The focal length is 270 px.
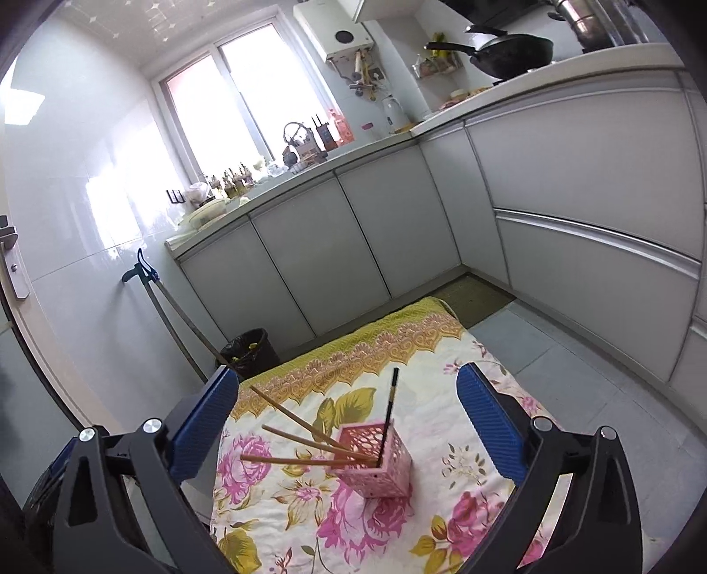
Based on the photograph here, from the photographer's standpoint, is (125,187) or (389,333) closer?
(389,333)

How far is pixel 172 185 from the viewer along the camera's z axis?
1.26 meters

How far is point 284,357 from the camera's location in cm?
128.1

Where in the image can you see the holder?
[376, 462]

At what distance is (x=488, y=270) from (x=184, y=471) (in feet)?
3.89

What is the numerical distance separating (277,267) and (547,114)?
1098 millimetres

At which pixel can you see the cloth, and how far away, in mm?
(442, 345), 518 mm

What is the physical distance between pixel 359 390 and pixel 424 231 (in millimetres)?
893

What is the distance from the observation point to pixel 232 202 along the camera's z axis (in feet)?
4.49

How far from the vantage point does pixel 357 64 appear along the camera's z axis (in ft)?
4.05

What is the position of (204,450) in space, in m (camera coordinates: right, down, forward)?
(-0.050, 0.055, 0.073)

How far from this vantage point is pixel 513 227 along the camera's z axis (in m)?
0.75

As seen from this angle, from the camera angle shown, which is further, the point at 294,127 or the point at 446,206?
the point at 294,127

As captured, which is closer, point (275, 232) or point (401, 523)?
point (401, 523)

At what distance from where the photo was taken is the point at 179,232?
116.0 centimetres

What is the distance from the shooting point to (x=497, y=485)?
0.23m

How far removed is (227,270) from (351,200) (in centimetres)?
61.3

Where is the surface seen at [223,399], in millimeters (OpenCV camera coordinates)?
(-49, 42, 92)

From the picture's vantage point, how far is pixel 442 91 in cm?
115.5
